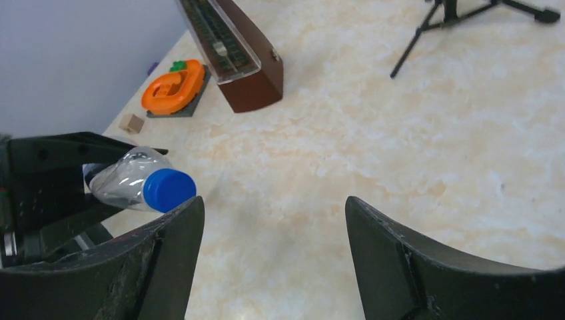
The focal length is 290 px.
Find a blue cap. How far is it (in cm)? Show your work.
Pixel: (169, 186)
Edges: (145, 201), (188, 175)
Size in pixels = sqrt((188 - 145)^2 + (201 - 175)^2) = 50 px
Real size: about 3.1 cm
Depth = focal length * real size / size in pixels = 290 * 3.1 / 50 = 18.0 cm
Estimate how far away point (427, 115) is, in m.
0.352
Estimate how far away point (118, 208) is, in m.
0.248
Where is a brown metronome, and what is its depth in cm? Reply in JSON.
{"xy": [244, 61], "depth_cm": 41.7}
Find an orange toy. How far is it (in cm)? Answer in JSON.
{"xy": [171, 91], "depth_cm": 57.9}
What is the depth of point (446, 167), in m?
0.313
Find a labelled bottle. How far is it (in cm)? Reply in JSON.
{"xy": [124, 191], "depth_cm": 21.6}
